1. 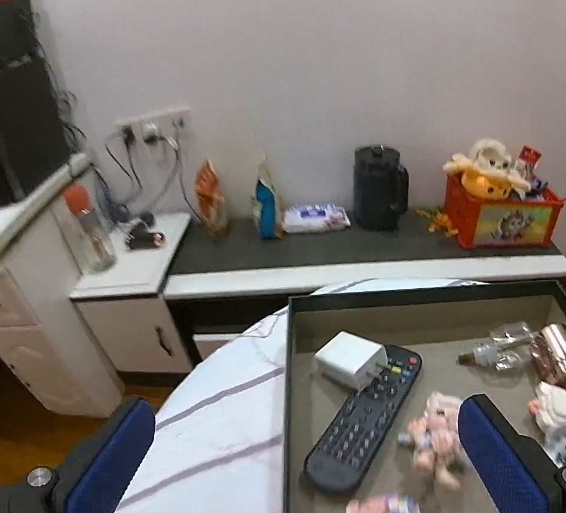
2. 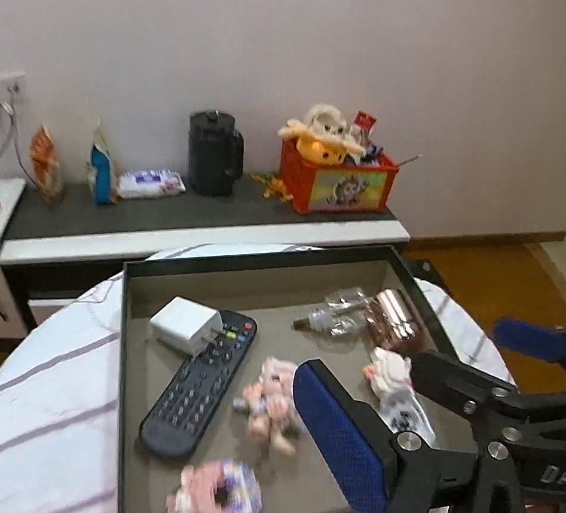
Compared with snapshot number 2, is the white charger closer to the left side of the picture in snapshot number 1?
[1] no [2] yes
1
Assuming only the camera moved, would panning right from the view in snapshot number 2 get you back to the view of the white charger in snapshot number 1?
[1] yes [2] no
2
